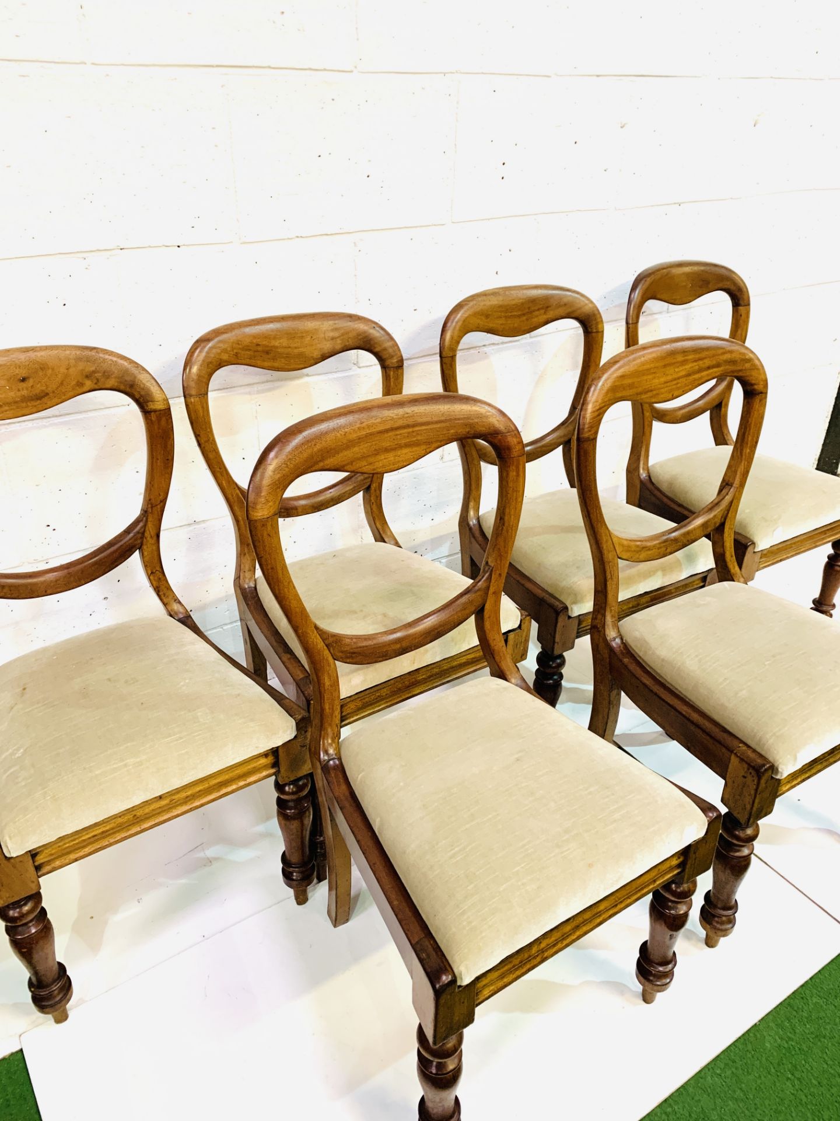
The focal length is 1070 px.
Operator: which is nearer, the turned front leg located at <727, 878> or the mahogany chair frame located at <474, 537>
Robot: The turned front leg is the nearer one.
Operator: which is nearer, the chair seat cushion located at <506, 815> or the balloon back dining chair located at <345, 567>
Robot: The chair seat cushion is the nearer one.
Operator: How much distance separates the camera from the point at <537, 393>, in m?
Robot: It's 2.203 meters away.
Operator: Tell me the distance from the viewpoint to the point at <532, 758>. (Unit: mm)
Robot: It's roughly 1421 millimeters from the lens.
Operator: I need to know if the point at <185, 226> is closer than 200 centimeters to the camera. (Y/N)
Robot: Y
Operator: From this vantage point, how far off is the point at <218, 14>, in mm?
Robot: About 1554 millimeters.
